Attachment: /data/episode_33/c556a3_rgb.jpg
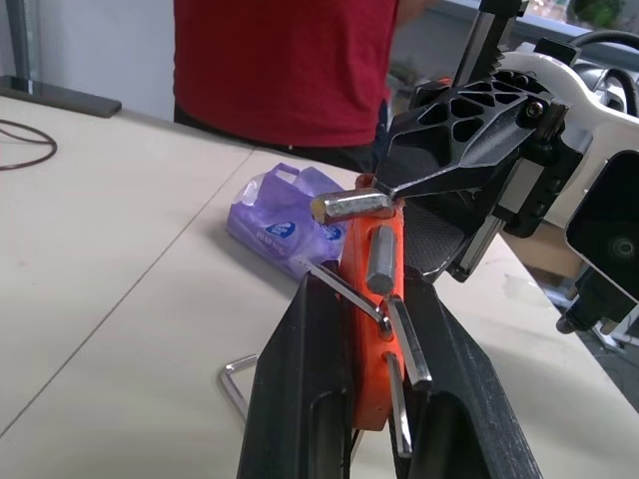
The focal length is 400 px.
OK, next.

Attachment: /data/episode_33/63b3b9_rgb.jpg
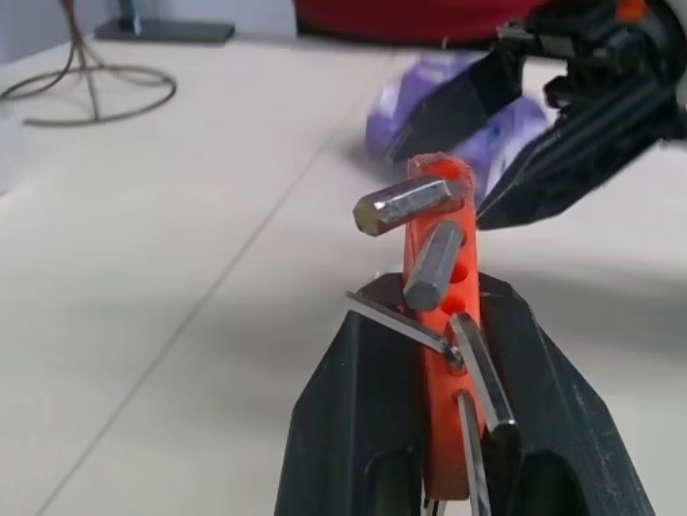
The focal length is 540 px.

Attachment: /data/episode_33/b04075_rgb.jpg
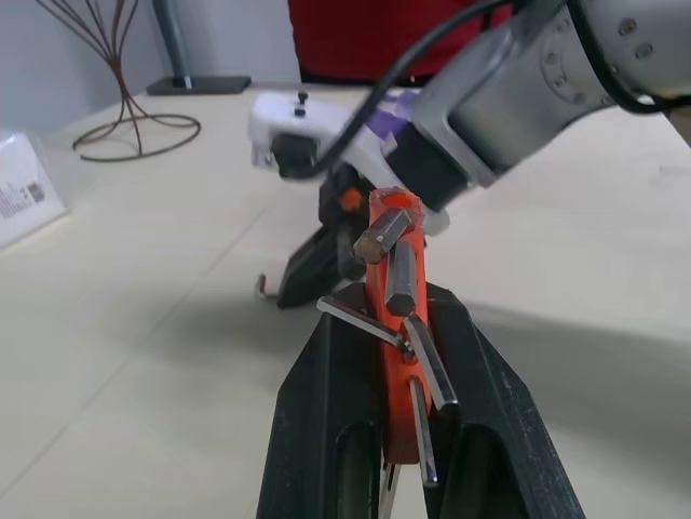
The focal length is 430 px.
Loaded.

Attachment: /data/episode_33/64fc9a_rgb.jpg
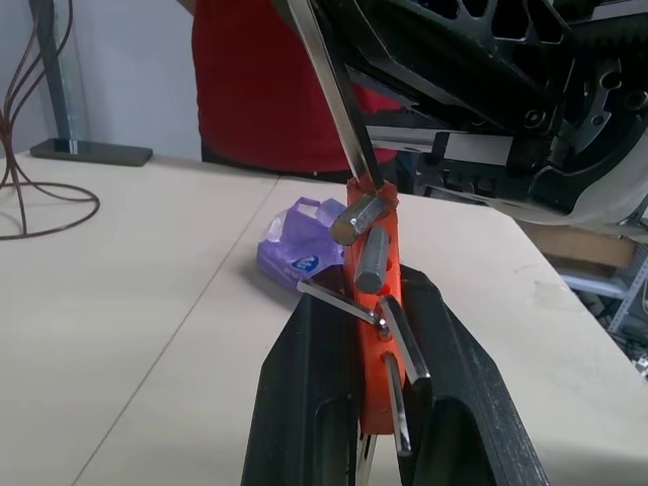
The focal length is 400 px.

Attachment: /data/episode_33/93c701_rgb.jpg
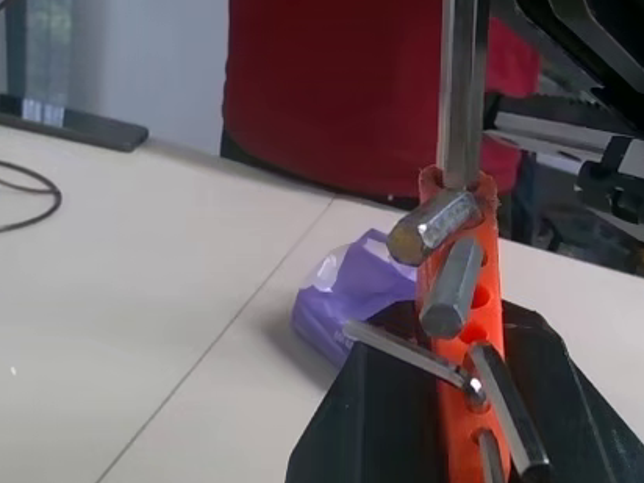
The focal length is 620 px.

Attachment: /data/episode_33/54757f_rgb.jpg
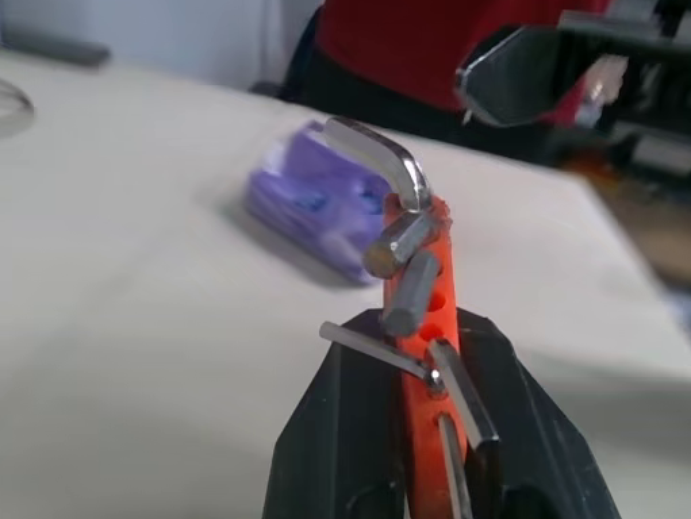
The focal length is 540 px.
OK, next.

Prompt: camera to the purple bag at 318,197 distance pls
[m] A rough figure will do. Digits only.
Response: 0.36

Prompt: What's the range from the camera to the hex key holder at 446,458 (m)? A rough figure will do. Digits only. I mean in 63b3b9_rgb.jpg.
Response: 0.06

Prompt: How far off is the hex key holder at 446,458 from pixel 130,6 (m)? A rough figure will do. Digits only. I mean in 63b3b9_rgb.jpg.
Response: 1.03

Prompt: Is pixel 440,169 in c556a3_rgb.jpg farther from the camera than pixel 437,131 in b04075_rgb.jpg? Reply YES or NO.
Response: NO

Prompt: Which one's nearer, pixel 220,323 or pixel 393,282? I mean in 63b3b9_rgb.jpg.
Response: pixel 393,282

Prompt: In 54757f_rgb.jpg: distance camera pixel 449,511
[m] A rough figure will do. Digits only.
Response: 0.06

